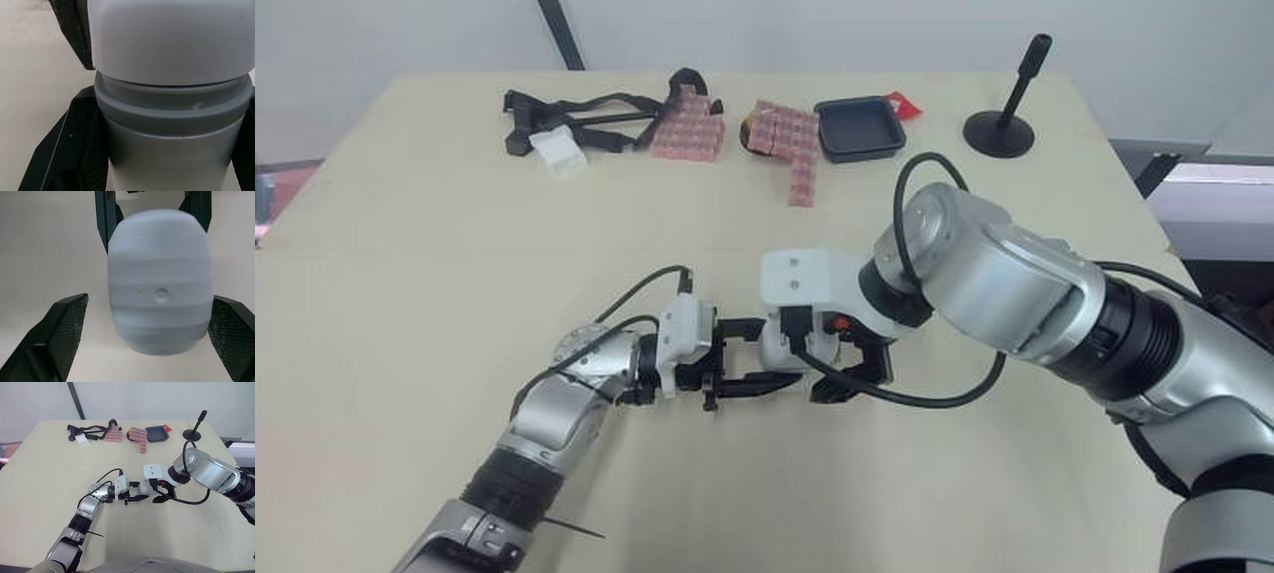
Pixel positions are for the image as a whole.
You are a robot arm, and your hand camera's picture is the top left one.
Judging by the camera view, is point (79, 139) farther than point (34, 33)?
No

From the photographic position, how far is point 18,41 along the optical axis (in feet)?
0.979

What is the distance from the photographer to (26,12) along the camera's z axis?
36.5 cm

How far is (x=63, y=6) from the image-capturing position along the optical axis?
0.077 meters

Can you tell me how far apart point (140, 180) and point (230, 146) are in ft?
0.088

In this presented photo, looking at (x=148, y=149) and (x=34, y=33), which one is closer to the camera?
(x=148, y=149)

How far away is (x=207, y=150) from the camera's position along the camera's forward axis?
70 millimetres

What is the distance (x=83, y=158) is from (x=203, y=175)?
0.036 m

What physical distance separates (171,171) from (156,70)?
2.9 cm

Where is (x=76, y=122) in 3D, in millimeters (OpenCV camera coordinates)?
(-12, 6, 70)

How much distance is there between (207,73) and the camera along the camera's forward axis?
0.195 feet

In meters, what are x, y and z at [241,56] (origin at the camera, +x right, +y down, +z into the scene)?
(0.026, -0.009, 0.062)

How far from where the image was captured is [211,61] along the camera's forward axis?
0.193 ft

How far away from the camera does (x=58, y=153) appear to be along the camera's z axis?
6.3 centimetres

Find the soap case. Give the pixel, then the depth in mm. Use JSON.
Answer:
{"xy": [172, 138], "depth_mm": 66}

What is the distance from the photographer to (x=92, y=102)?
0.077m
